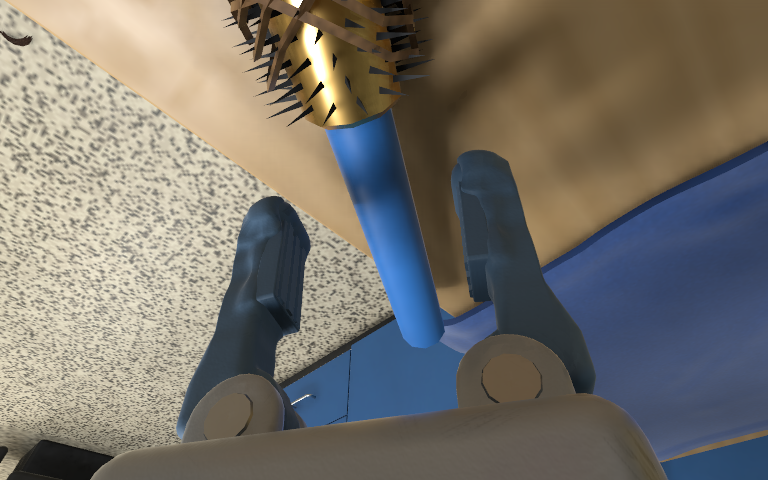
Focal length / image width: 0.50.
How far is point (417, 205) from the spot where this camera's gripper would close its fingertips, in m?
0.058

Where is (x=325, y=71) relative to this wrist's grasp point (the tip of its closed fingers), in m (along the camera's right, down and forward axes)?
(-0.012, -0.032, -0.025)

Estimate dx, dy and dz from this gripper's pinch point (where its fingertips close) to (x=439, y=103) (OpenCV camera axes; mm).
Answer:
(23, -40, 23)

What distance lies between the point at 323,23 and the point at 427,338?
0.141 meters

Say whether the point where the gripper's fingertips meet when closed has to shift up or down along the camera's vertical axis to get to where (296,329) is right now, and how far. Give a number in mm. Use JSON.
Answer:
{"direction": "down", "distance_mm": 34}

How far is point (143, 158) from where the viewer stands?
1.055 meters

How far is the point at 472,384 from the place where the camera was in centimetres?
6.4

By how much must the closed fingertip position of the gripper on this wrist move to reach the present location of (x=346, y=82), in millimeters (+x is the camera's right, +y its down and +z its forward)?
(-7, -29, -25)

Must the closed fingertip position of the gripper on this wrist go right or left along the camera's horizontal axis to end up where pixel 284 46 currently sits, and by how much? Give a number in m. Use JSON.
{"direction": "left", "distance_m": 0.020}

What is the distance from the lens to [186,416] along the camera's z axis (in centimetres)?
7.5

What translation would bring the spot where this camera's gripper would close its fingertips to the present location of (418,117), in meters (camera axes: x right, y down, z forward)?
(0.016, -0.036, 0.027)

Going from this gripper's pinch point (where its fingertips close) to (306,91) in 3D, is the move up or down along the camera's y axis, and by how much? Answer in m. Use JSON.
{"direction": "up", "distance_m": 0.029}

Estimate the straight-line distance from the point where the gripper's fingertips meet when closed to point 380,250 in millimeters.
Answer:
29

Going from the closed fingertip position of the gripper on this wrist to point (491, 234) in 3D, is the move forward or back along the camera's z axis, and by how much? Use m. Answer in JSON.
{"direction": "back", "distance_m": 0.034}

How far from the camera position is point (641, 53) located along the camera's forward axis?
0.443 ft

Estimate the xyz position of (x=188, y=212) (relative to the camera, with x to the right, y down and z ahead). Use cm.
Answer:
(-58.9, -8.3, 117.9)

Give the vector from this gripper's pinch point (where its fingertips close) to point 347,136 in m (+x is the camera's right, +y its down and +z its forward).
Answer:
(-0.008, -0.020, -0.008)

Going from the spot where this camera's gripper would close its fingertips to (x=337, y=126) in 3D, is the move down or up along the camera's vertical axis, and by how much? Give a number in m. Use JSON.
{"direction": "up", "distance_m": 0.021}

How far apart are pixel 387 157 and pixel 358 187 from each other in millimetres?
14
